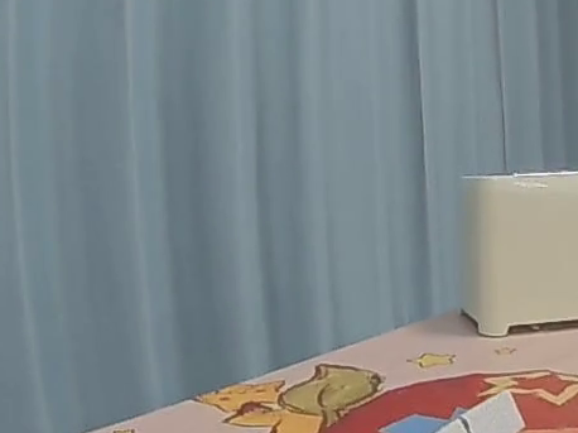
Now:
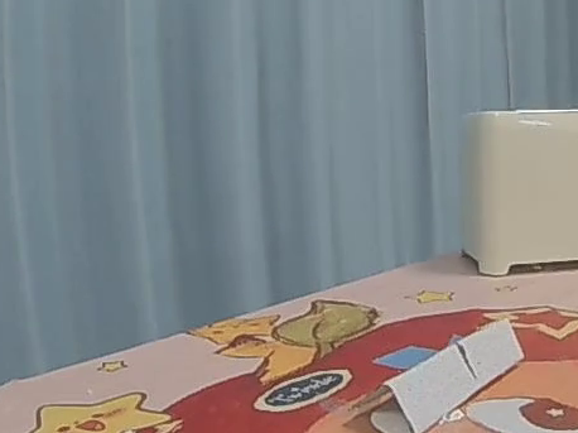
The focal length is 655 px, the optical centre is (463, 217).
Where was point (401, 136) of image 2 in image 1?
[399, 188]
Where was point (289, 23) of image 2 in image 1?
[288, 78]
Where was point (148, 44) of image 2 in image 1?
[149, 102]
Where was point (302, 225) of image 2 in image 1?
[301, 278]
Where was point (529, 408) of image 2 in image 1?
out of view
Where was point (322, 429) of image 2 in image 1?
out of view
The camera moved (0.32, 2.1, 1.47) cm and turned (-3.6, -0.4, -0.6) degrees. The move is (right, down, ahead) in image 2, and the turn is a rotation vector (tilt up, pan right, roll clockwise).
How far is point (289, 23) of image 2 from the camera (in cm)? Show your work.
In image 1: (288, 78)
Lens distortion: too large to triangulate
Estimated depth ≈ 121.8 cm
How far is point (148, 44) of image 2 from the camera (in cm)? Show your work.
In image 1: (149, 102)
Lens distortion: too large to triangulate
Estimated depth ≈ 94.5 cm
